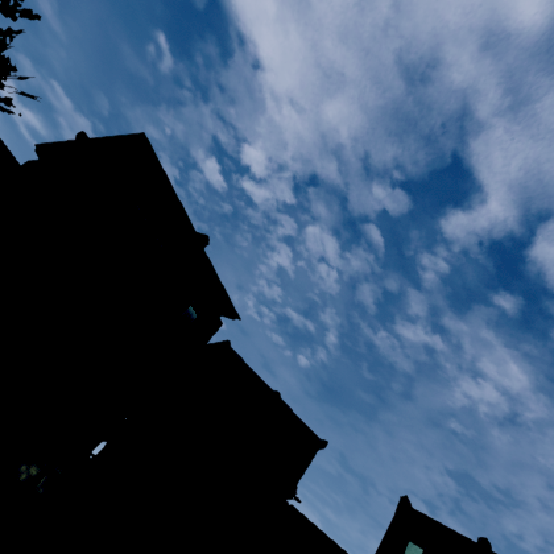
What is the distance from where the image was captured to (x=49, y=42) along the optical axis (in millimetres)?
72659

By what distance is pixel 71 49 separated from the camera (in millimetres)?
74896

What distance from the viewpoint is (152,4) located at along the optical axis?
7938 centimetres

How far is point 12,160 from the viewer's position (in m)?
13.7

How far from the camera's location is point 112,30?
77558mm

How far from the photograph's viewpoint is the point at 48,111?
75182mm

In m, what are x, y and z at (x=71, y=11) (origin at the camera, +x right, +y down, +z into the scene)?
(-36.87, -46.42, 73.20)

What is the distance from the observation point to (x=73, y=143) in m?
21.3

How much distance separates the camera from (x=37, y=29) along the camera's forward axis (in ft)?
233

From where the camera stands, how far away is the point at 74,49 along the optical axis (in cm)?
7508

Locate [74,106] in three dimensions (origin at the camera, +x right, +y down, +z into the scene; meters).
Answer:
(-39.09, -32.00, 77.61)

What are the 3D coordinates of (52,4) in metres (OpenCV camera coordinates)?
(-39.51, -46.63, 71.34)
